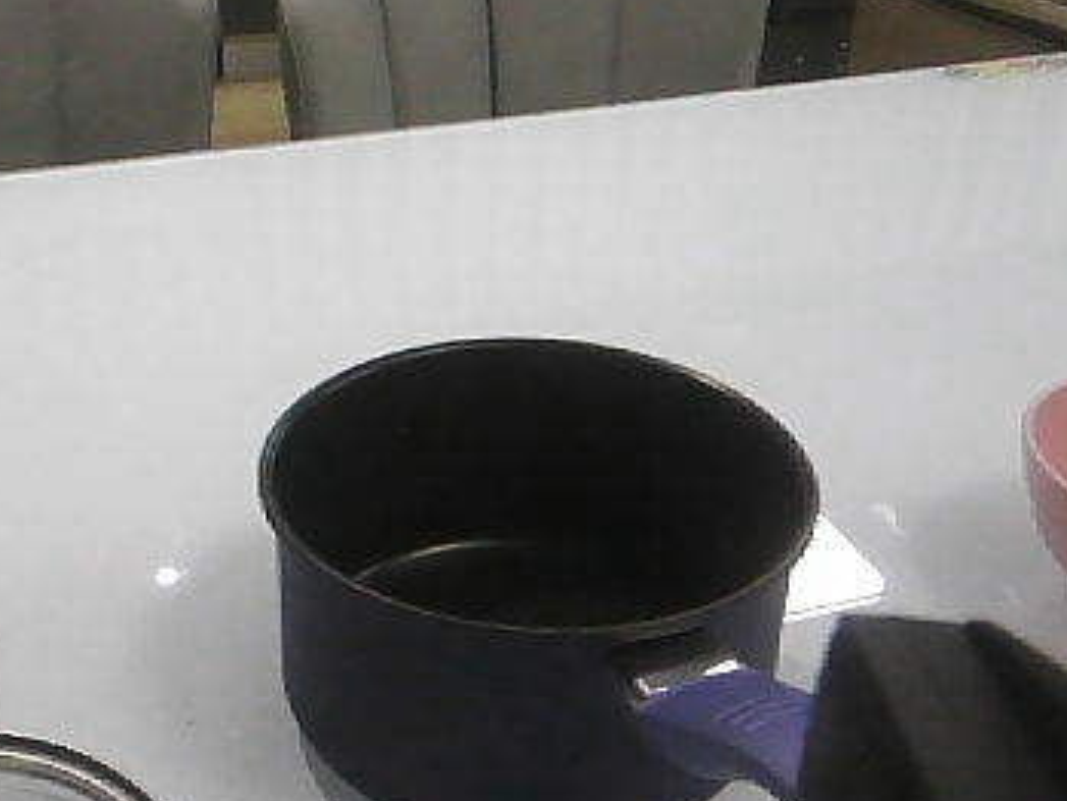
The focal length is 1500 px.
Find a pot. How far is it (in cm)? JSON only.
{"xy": [545, 536], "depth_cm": 55.0}
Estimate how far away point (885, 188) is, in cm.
89.7
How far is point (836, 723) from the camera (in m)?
0.103
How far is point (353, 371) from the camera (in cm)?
51.2
